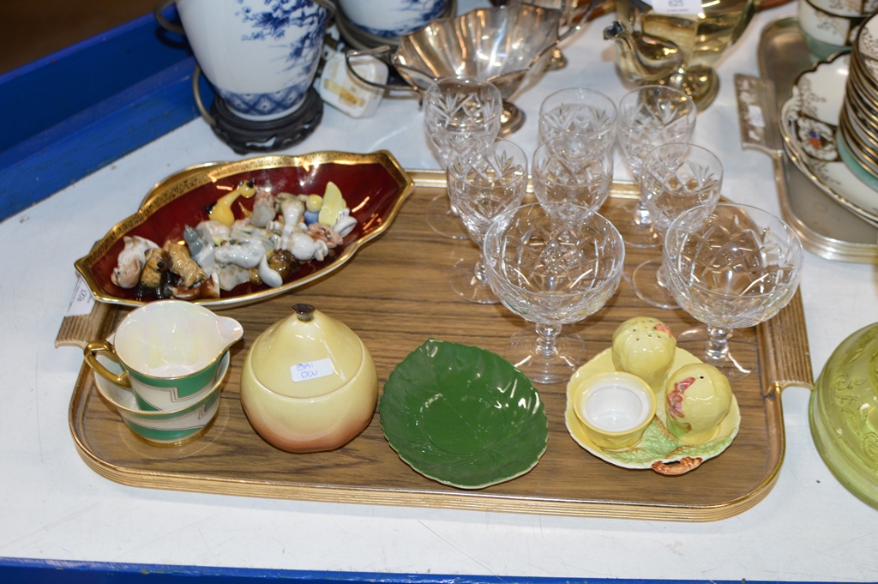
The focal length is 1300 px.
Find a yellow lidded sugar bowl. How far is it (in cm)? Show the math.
Location: (309, 383)
Endpoints: (303, 304), (313, 451)
Size in the image = √((313 - 303)² + (451 - 304)²) = 147 px
Real size ≈ 10.8 cm
Distance = focal length × real size / size in the image = 1300 × 10.8 / 147 = 95.5 cm
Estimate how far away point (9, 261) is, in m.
1.179
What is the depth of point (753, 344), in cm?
108.2
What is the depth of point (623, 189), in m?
1.214
